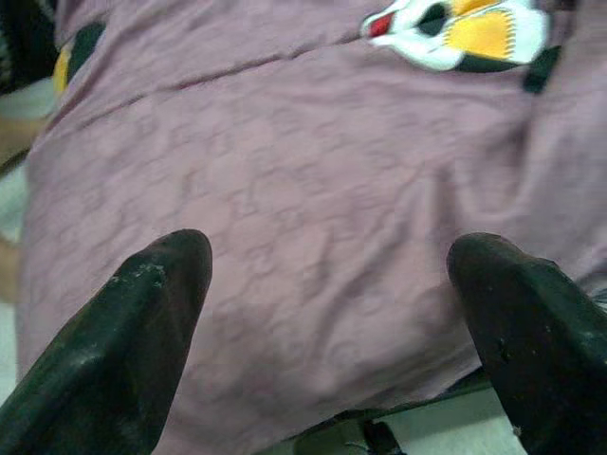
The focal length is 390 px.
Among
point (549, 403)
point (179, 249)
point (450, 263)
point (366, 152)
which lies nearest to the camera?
point (549, 403)

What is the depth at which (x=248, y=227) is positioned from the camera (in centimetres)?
15.8

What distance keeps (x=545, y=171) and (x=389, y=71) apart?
0.328ft

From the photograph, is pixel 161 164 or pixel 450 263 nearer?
pixel 450 263

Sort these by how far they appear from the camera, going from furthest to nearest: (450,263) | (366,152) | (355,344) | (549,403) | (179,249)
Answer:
(366,152)
(355,344)
(450,263)
(179,249)
(549,403)

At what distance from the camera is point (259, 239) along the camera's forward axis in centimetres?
15.4

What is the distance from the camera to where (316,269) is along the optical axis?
5.60 inches

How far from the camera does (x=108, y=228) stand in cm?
17.4

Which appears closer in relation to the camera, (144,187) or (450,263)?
(450,263)

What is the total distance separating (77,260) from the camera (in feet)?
0.56

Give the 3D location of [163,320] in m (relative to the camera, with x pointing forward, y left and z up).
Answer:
(0.071, 0.026, -0.017)

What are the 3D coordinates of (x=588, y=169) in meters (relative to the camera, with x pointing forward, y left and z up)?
(0.129, -0.095, 0.020)

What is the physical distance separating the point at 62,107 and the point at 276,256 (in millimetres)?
195

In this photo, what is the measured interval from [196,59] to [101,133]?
0.236ft

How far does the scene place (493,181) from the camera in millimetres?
137

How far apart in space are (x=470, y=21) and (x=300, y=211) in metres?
0.15

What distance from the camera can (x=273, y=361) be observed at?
0.440 ft

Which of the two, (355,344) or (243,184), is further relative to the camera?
(243,184)

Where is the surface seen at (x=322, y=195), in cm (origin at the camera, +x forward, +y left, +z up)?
(16.1, -0.7, 1.3)

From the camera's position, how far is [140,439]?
6.6 cm

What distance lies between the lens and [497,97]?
0.590 feet

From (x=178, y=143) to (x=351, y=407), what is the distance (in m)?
0.14

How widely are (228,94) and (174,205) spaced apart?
7.3 cm
